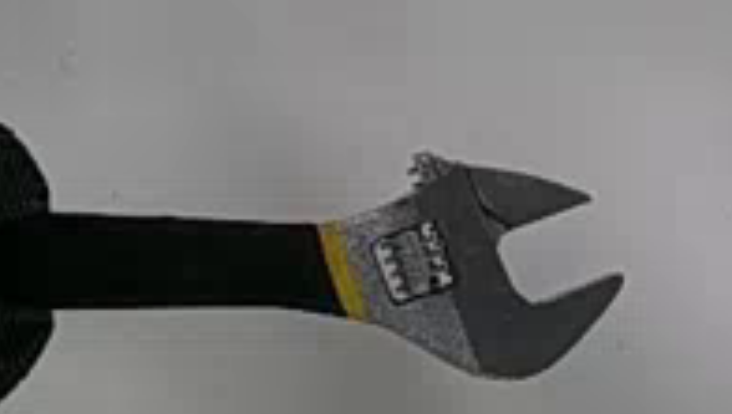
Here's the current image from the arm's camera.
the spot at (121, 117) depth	27.8 centimetres
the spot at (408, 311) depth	17.9 centimetres
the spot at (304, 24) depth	29.9 centimetres
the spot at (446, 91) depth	32.0 centimetres
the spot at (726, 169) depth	36.9 centimetres
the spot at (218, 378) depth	29.5 centimetres
